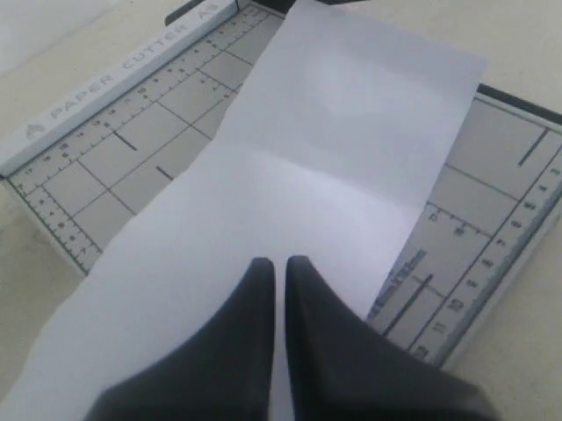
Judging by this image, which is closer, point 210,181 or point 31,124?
point 210,181

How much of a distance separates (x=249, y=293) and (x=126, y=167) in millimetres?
136

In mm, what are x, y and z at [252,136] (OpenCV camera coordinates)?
(-11, -27, 203)

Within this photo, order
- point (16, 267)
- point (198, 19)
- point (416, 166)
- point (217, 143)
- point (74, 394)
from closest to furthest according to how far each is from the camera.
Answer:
point (74, 394), point (416, 166), point (217, 143), point (16, 267), point (198, 19)

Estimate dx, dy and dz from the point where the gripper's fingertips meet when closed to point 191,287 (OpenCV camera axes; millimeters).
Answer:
(-31, 8, 40)

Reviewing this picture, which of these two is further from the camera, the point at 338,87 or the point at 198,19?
the point at 198,19

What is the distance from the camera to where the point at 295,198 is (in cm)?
17.9

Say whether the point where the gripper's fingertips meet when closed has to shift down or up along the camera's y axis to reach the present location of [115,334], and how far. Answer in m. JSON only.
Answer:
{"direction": "down", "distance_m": 0.024}

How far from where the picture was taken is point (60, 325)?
16.4 centimetres

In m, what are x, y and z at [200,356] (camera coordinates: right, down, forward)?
(-0.012, 0.026, 0.067)

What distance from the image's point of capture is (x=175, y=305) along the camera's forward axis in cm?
15.9

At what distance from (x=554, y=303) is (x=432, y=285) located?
6.6cm

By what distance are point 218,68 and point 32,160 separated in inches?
4.25

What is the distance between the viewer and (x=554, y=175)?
16.7cm

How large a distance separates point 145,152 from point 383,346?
0.547 feet

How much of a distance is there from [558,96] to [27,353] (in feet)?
0.995

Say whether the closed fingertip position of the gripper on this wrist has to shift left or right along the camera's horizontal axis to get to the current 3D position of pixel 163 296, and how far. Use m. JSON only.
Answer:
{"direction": "left", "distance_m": 0.042}

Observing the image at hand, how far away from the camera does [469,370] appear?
166 mm

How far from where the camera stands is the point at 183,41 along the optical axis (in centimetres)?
24.9

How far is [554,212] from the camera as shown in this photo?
6.28 inches

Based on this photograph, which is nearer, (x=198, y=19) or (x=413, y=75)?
(x=413, y=75)

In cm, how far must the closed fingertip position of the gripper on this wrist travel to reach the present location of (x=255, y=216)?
5.8

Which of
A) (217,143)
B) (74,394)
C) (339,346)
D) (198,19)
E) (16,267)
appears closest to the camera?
(339,346)

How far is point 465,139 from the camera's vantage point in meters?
0.183

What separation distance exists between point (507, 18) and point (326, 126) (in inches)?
6.86

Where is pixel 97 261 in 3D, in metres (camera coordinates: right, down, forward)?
(-0.074, 0.029, 0.178)

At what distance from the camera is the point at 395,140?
0.619 feet
